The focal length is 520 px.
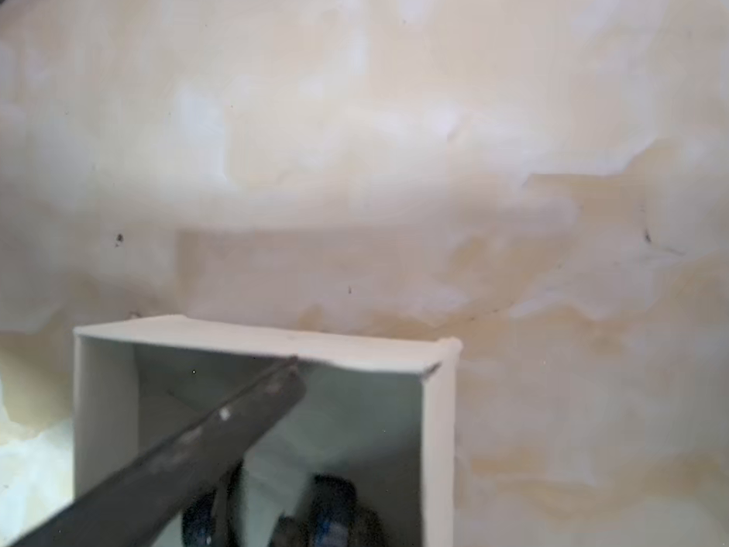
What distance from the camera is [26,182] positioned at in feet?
0.449

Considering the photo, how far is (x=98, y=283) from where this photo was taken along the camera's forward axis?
0.134 metres

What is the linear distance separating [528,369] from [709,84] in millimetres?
66

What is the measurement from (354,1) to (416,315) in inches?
2.77

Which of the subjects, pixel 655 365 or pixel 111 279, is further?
pixel 111 279

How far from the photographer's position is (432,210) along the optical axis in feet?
0.392

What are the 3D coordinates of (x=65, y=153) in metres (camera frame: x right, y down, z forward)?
(-0.081, -0.031, 0.135)

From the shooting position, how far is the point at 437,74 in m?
0.118

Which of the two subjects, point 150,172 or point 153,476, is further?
point 150,172

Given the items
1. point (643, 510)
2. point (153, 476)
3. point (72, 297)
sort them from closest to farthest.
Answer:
1. point (153, 476)
2. point (643, 510)
3. point (72, 297)

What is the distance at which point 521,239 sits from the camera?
0.383ft

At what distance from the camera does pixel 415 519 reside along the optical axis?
0.335 feet

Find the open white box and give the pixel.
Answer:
(437, 445)

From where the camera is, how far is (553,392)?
117 mm

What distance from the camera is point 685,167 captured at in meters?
0.111

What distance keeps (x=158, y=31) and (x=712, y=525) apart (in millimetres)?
163

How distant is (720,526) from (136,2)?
0.572 ft

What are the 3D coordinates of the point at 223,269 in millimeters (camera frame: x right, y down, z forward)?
(-36, -1, 128)
